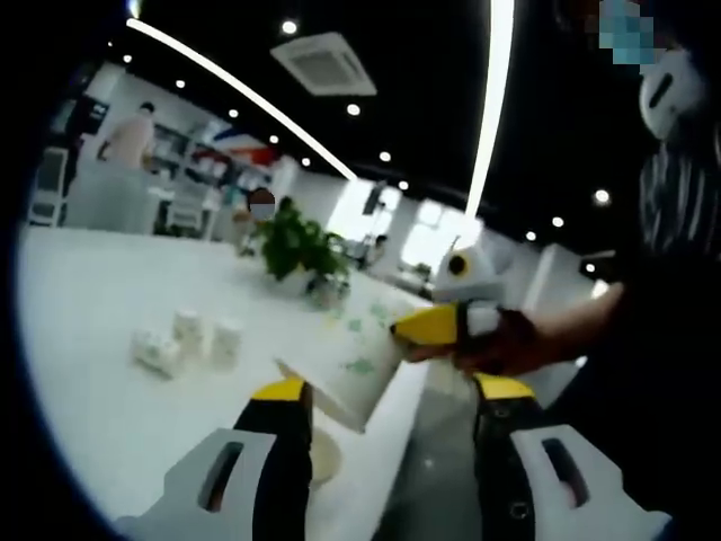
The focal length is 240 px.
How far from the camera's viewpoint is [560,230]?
13.163ft

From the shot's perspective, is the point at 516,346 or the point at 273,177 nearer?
the point at 516,346

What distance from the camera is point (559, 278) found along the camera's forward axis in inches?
167.33

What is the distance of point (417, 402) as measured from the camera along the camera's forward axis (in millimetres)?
493

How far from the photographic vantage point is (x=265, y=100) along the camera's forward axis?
8.665 feet

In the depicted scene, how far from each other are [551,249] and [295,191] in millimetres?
6628

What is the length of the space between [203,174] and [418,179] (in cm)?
473.2

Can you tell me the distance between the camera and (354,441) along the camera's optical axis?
0.32 metres

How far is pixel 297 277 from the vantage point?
2.724 feet

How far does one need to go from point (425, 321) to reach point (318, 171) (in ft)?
22.13

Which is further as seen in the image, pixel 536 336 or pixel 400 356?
pixel 536 336

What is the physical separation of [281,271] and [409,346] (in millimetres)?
737

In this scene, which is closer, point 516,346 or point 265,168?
point 516,346

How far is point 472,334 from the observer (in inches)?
6.68

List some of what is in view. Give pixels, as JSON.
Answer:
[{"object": "patterned paper cup", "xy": [344, 366]}, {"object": "white table", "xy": [101, 338]}]

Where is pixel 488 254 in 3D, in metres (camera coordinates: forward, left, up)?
(0.246, -0.112, 0.026)

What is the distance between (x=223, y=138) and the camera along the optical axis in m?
3.65

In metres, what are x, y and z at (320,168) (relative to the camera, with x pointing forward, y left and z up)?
(5.912, 1.785, 2.976)
